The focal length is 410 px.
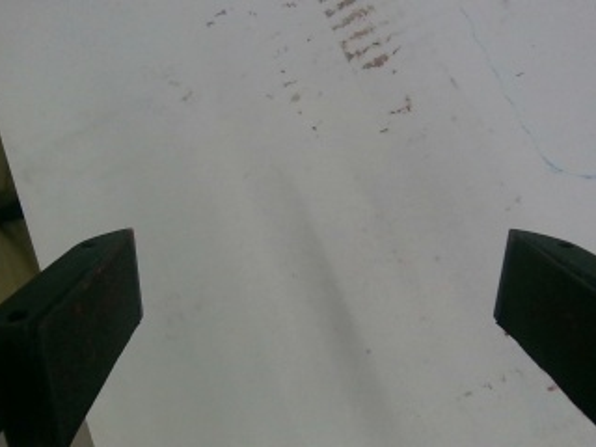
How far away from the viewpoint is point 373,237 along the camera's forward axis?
0.769 feet

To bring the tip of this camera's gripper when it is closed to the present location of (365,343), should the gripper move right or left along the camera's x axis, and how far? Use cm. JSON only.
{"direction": "right", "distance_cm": 3.4}

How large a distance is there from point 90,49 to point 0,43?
64mm

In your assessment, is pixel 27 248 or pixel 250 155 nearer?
pixel 250 155

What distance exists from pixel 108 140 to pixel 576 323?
0.252m

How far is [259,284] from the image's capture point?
0.233m

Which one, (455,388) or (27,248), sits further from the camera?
(27,248)

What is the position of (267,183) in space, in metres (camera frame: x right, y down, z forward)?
(-0.019, -0.024, 0.241)

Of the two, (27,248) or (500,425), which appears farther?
(27,248)

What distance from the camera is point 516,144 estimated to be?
0.787 ft

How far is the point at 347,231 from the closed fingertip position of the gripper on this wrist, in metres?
0.125

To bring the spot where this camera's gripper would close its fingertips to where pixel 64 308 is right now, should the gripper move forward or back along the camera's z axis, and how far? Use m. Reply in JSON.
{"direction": "back", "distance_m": 0.049}

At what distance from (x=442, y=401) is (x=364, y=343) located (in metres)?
0.051

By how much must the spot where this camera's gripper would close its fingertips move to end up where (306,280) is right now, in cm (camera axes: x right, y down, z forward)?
(0.1, 2.6, 11.9)

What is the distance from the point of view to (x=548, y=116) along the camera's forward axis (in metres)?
0.242

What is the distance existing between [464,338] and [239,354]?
125mm

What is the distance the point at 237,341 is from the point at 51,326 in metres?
0.176

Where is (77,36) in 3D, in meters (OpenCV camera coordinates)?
(-0.146, -0.124, 0.259)

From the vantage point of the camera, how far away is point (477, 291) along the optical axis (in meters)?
0.228

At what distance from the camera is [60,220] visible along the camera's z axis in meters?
0.242

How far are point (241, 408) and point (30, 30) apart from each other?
278 mm

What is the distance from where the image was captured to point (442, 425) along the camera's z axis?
0.219 meters

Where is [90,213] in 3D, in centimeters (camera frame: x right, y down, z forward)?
(-12.7, -0.6, 24.2)

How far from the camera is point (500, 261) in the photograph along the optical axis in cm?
23.0

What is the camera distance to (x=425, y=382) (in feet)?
0.729
